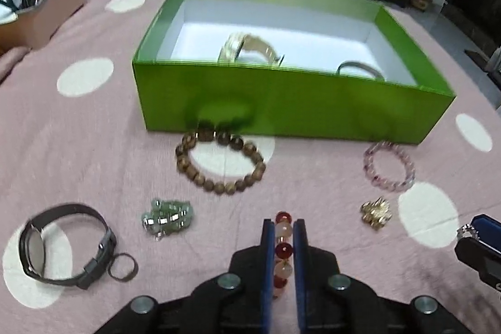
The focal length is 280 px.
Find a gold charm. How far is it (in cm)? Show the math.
Pixel: (376, 213)
Opposite edges: (361, 220), (390, 209)
Span in pixels = √((390 − 361)² + (220 − 209)²) = 31 px
True span ≈ 2.4 cm
Distance = focal length × true span ÷ span in pixels = 280 × 2.4 ÷ 31 = 21.7 cm
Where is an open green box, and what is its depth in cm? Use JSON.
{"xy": [291, 104], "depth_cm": 21.5}
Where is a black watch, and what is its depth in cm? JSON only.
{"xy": [63, 245], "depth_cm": 14.7}
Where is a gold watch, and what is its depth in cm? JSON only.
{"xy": [251, 45], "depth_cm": 29.2}
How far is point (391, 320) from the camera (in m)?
0.07
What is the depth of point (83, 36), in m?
0.29
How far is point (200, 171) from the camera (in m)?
0.21
